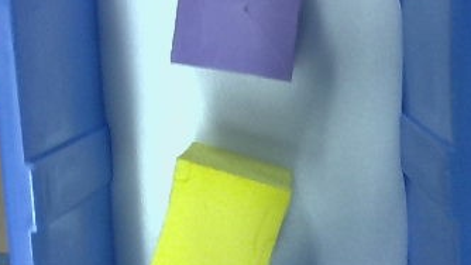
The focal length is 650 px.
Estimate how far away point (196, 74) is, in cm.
37.8
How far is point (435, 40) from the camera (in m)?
0.29
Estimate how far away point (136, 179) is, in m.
0.38
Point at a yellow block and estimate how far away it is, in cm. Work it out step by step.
Pixel: (229, 202)
Opposite edges: (167, 209), (275, 239)
Size in the image = √((275 - 167)² + (239 - 209)²) = 112 px
Actual size ≈ 5.6 cm
Distance = focal length · actual size / size in the image = 650 · 5.6 / 112 = 32.5 cm
